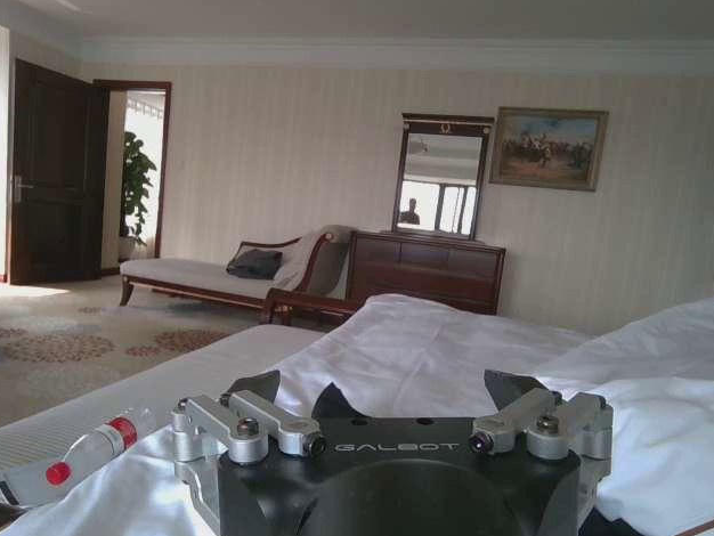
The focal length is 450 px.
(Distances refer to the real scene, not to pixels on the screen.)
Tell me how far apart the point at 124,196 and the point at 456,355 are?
188.10 inches

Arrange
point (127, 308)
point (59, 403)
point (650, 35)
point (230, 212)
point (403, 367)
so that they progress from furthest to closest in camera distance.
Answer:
point (230, 212)
point (127, 308)
point (650, 35)
point (59, 403)
point (403, 367)

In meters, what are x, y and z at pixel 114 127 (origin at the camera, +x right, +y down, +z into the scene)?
(-2.513, -1.459, 4.662)

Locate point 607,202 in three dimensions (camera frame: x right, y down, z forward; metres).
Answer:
(1.918, -0.502, 3.428)

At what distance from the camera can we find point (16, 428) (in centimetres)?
91.3

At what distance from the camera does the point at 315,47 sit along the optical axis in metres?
3.94

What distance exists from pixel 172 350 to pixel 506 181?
9.071 feet

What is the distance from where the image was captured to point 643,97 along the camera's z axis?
3321 millimetres

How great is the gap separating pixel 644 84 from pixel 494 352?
317.4 centimetres

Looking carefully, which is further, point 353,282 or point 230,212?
point 230,212

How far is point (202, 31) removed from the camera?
4.01 metres

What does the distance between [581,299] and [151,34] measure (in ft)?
14.65

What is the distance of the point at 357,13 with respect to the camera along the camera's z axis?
335.4 cm

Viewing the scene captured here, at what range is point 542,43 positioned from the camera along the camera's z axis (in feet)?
11.35

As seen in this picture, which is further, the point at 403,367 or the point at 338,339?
the point at 338,339

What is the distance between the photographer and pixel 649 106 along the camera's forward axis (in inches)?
130.53

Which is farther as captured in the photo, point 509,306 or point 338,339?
point 509,306

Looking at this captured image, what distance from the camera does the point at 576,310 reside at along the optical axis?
3526mm

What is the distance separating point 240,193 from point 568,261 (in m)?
2.92

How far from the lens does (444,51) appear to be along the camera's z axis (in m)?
3.67

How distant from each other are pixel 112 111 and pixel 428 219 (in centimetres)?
345.4

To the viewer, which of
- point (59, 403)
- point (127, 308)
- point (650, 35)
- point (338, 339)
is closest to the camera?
point (338, 339)

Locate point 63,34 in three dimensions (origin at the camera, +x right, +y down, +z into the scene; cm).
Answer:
(-279.9, -222.3, 430.3)
